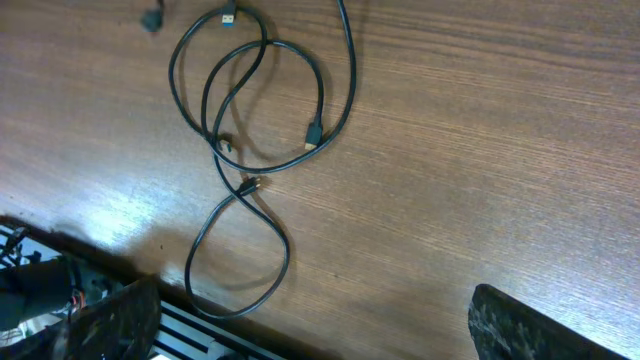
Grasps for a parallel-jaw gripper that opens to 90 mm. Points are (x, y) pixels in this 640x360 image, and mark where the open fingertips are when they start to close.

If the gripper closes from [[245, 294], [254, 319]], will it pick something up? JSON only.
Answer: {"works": true}

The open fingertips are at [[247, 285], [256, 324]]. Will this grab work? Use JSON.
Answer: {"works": true}

